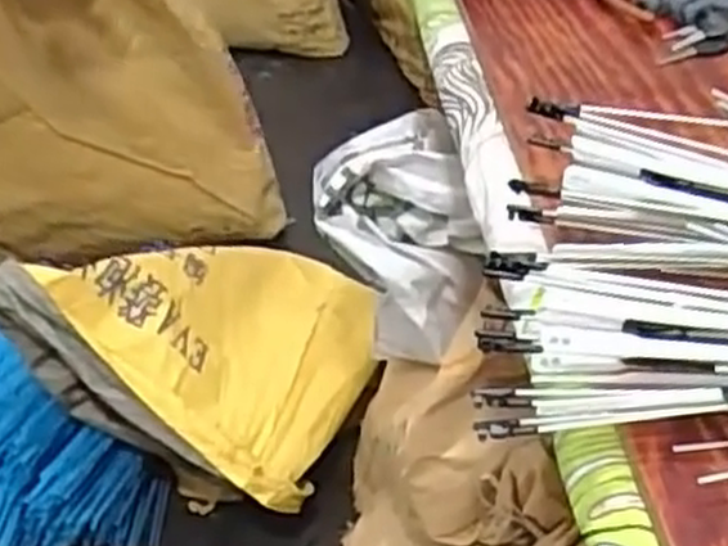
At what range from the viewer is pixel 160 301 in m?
1.372

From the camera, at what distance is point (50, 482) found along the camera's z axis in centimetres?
136.3

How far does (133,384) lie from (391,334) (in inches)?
12.69

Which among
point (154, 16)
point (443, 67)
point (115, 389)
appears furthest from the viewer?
point (154, 16)

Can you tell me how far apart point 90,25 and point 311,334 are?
0.703 metres

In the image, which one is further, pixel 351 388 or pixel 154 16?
pixel 154 16

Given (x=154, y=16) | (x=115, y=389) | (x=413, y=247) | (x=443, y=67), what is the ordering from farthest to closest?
(x=154, y=16), (x=115, y=389), (x=413, y=247), (x=443, y=67)

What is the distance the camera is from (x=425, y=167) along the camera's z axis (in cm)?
97.0

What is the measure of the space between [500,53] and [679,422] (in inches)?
18.30

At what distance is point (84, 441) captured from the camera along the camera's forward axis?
54.32 inches

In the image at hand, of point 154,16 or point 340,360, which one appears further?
point 154,16

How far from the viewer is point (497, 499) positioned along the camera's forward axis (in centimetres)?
89.1

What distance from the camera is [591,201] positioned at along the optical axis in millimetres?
586

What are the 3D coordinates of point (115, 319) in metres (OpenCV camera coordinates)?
(-0.305, 0.058, 1.331)

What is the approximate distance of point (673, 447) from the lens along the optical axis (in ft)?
1.613

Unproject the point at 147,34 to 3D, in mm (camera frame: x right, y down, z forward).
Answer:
(-371, -416, 1868)

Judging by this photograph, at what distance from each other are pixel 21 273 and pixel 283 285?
0.432 m

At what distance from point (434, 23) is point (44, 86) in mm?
1073

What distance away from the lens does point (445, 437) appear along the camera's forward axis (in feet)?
3.013

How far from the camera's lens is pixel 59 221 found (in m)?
2.003

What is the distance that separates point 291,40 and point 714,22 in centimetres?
215.0

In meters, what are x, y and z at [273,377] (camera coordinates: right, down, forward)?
(-0.122, 0.144, 1.437)
